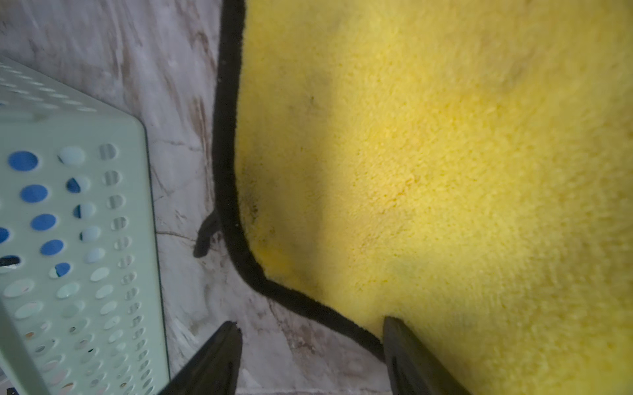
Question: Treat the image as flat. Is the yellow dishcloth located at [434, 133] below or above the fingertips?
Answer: Above.

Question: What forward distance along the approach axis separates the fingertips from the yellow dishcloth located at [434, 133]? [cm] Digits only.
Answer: 1

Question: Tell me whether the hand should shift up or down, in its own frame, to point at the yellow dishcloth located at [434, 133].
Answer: up

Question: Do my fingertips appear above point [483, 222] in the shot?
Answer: No.

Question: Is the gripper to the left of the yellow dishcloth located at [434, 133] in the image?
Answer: Yes.

